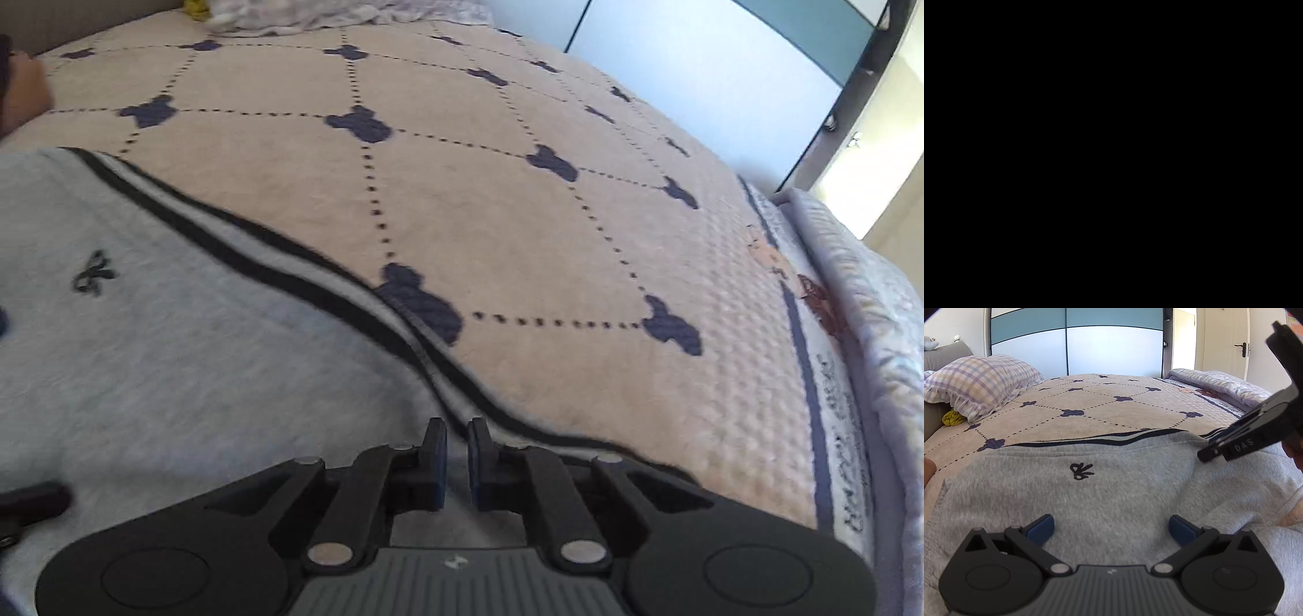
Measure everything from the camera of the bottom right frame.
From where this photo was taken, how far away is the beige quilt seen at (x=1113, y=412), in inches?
16.3 in.
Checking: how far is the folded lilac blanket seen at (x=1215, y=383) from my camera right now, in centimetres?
63.2 cm.
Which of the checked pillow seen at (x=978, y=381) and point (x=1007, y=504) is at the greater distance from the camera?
The checked pillow seen at (x=978, y=381).
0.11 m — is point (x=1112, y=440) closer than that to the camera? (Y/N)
N.
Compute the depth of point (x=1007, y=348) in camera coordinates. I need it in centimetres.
107.4 cm.
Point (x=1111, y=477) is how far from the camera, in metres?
0.179 m.
